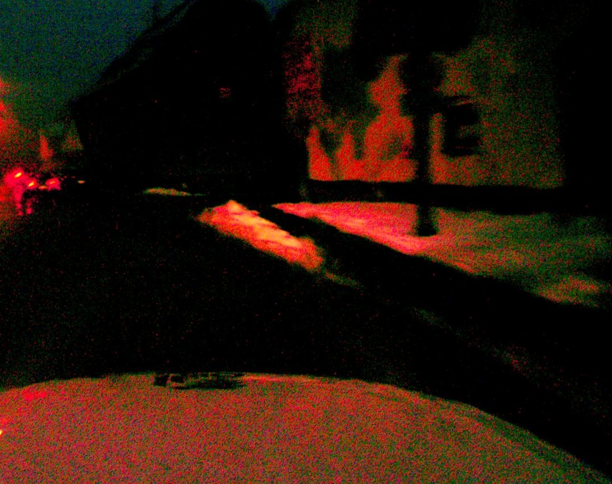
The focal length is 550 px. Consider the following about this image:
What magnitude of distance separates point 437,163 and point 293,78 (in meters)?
4.75

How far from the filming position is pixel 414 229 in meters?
10.1

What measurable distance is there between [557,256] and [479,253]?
0.93 m

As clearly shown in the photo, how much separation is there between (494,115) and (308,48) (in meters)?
5.18

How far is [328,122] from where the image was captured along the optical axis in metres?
16.8

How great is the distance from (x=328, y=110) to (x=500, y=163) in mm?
5700

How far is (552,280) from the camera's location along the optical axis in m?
6.93

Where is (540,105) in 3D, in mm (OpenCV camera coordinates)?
(4533, -2702, 11844)

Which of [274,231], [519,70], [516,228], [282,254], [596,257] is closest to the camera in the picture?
[596,257]

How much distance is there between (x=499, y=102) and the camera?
1245 centimetres

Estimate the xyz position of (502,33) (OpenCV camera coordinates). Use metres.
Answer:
(4.03, -4.29, 12.12)

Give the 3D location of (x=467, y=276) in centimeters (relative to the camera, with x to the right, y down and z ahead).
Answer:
(189, 37, 739)

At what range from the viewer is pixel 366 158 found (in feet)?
51.7

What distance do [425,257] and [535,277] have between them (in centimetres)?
160

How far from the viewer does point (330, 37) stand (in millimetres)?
16199

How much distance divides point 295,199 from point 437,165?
185 inches

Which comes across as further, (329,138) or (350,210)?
(329,138)

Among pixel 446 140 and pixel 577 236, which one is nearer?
pixel 577 236

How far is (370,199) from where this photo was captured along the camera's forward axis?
15.9 meters

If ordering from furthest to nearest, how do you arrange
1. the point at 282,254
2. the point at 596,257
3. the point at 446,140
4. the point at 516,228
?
the point at 446,140
the point at 516,228
the point at 282,254
the point at 596,257

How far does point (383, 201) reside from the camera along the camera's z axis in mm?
15529

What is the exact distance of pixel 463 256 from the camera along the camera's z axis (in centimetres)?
836

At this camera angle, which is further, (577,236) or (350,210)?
(350,210)
